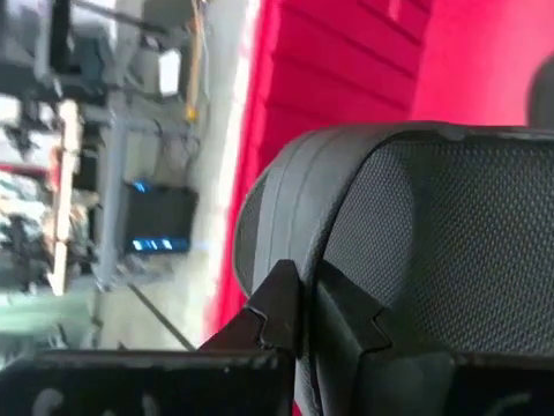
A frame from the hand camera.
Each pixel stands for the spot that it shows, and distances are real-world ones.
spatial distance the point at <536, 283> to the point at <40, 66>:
118.6 inches.
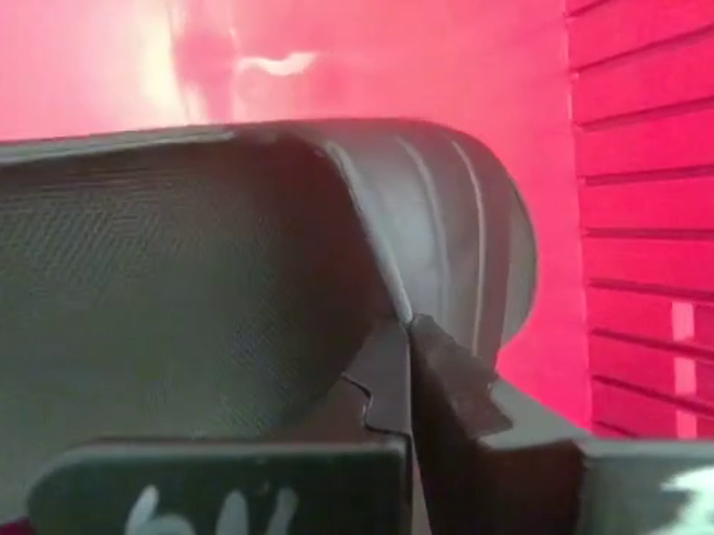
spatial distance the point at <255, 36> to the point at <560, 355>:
10.2 inches.
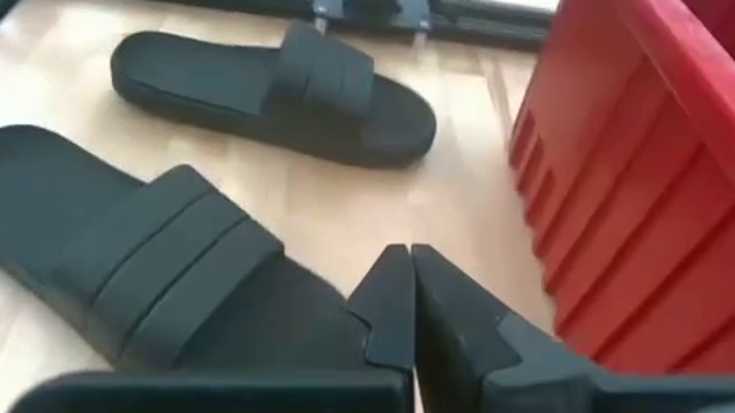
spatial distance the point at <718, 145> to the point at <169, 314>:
9.4 inches.
